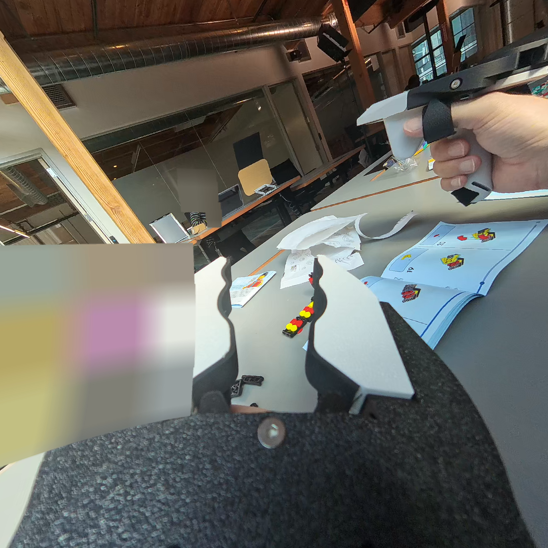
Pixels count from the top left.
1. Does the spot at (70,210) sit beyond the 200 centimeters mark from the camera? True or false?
True.
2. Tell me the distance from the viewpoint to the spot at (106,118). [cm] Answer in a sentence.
The depth of the spot at (106,118) is 312.2 centimeters.
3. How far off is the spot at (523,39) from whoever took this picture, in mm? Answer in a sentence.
From the lens, the spot at (523,39) is about 224 millimeters away.
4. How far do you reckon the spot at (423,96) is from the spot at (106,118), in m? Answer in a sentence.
The segment joining the spot at (423,96) and the spot at (106,118) has a length of 4.258 meters.
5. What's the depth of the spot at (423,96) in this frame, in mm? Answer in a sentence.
The spot at (423,96) sits 209 millimeters from the camera.
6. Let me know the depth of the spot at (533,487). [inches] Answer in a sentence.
The z-distance from the camera to the spot at (533,487) is 3.9 inches.
